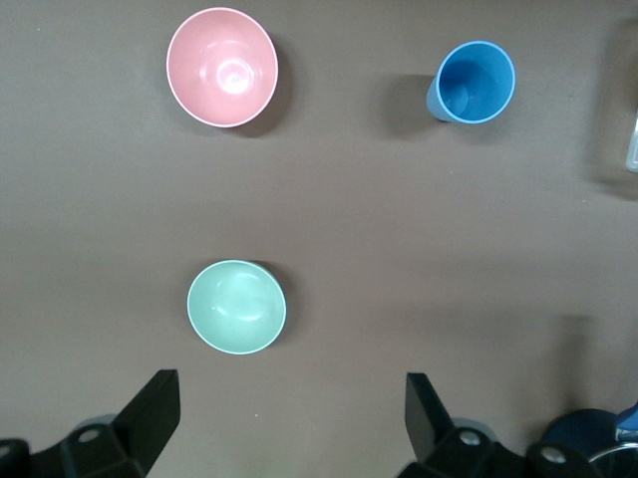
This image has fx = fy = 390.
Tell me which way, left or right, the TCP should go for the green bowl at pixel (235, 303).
To reach the green bowl at pixel (235, 303), the hand has to go left.
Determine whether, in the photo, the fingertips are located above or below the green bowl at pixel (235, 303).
The fingertips appear below the green bowl at pixel (235, 303) in the photo.
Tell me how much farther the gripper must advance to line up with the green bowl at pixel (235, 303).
The forward distance from the fingertips along the approach axis to the green bowl at pixel (235, 303) is 40.0 cm.
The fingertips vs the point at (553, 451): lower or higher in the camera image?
In the camera image, the fingertips appear higher than the point at (553, 451).
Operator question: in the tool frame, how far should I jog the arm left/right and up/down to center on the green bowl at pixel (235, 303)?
Aligning the claw with the green bowl at pixel (235, 303) in the gripper's frame takes 11.2 cm left and 7.9 cm down.
